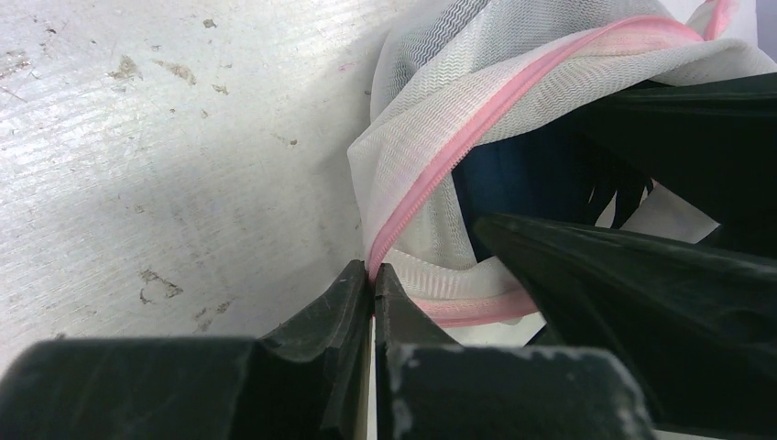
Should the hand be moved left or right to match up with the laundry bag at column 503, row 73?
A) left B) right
B)
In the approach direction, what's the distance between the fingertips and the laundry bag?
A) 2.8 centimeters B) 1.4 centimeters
A)
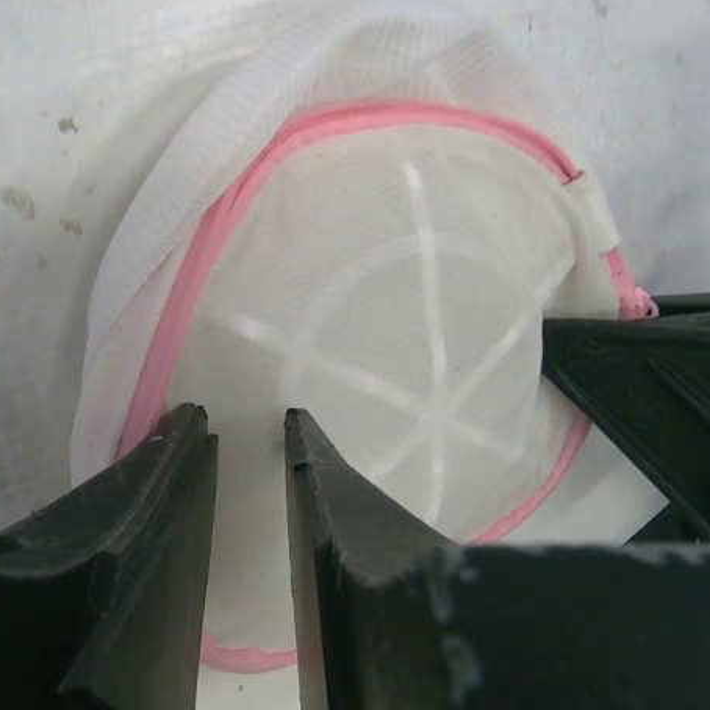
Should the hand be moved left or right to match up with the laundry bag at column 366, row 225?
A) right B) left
A)
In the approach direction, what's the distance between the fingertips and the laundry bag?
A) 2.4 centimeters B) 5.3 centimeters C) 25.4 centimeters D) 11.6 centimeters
B)
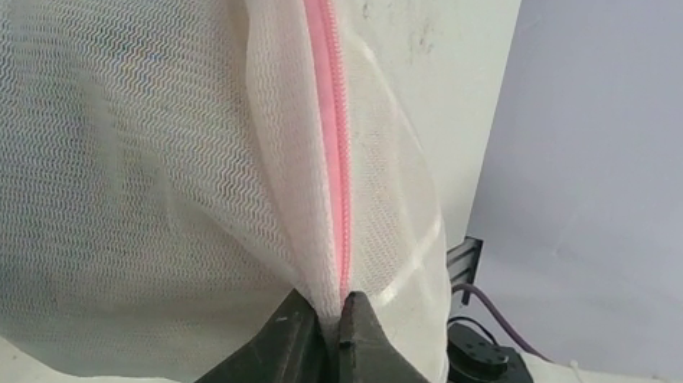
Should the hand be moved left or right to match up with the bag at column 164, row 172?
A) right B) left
B)
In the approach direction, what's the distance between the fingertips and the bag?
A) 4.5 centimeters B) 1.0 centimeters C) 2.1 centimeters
C)
